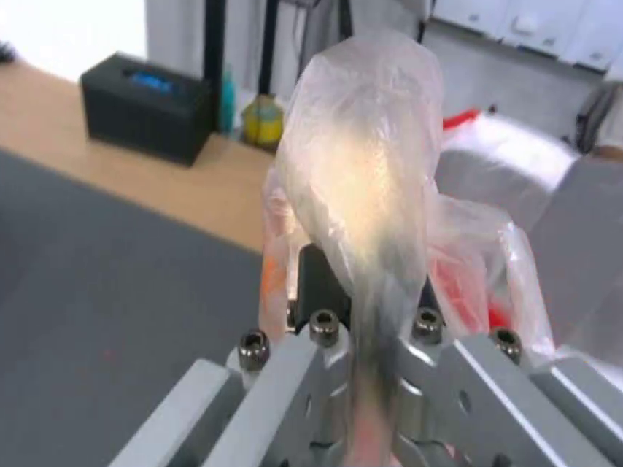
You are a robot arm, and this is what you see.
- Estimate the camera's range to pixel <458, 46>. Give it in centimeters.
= 269.4
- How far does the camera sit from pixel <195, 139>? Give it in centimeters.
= 70.4
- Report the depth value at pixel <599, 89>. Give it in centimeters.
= 179.8
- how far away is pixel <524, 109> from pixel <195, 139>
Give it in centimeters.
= 288.9
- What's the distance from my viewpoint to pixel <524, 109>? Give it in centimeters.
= 276.7
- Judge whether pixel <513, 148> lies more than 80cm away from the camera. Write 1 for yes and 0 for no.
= 0
